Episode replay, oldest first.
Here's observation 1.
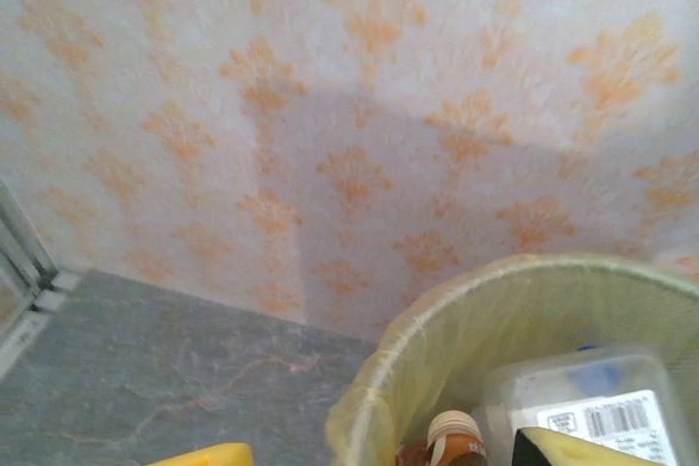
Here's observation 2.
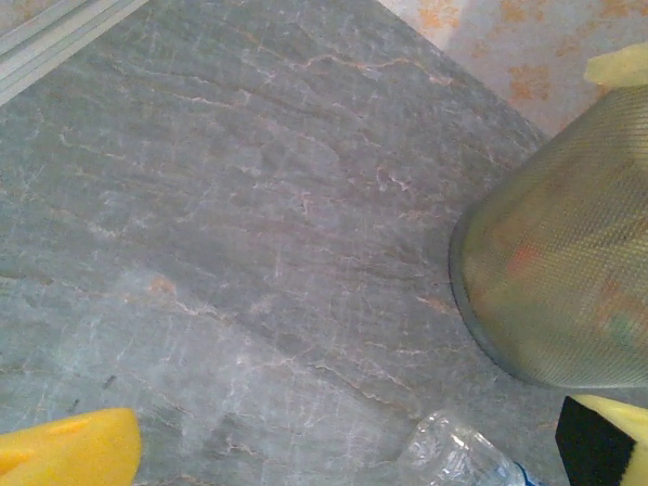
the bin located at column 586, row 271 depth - 0.29 m.
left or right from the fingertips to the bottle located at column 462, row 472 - Right.
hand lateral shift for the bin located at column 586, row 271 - Right 0.16 m.
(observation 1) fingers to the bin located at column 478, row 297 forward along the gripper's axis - 0.14 m.
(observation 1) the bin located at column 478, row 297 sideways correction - Right 0.05 m.
